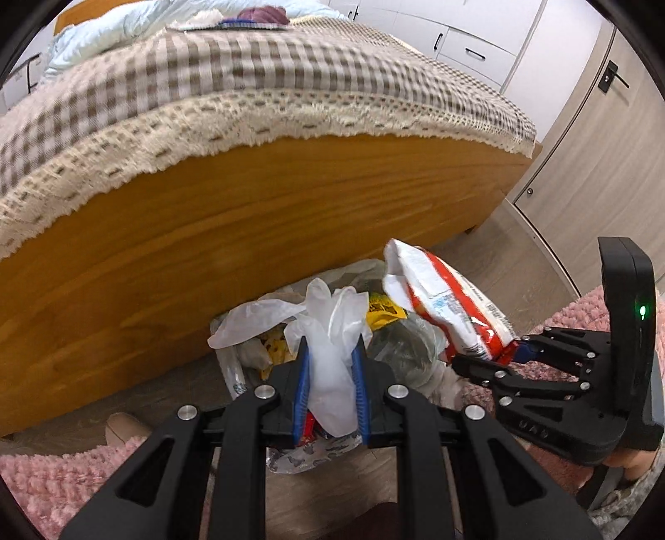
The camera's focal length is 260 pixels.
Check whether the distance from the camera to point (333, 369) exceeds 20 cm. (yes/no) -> no
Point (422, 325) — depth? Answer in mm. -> The depth is 325 mm.
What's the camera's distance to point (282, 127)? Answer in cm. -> The depth is 13.7 cm.
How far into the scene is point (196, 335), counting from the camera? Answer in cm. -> Roughly 29.8 cm.
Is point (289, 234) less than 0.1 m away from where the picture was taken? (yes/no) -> no
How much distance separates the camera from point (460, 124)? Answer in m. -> About 0.216 m.
